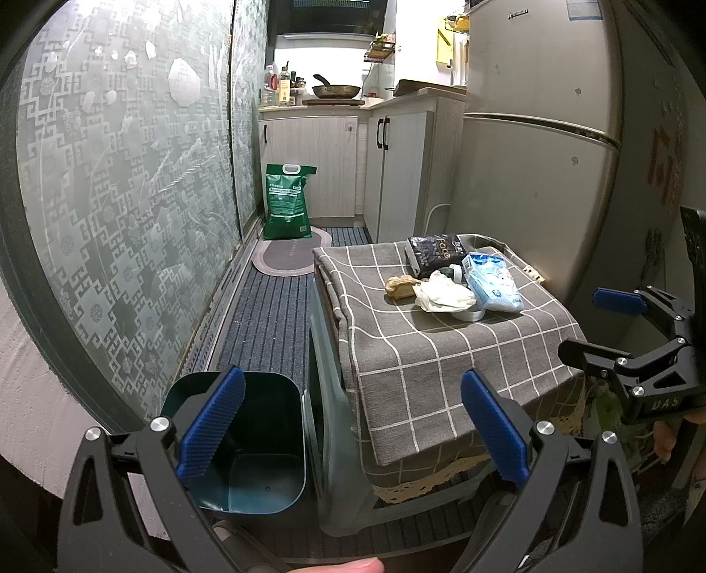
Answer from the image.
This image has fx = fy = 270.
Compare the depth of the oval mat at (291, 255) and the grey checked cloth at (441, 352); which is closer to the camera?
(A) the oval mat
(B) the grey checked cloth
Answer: B
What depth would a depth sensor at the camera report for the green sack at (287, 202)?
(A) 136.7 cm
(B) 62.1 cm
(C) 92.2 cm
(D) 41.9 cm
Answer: A
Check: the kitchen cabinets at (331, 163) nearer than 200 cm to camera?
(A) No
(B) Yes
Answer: B
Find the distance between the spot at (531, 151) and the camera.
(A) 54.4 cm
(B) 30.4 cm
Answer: B
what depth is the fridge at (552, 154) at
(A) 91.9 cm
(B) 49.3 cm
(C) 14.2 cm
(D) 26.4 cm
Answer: D
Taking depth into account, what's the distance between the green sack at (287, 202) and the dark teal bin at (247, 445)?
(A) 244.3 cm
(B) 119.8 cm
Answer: B
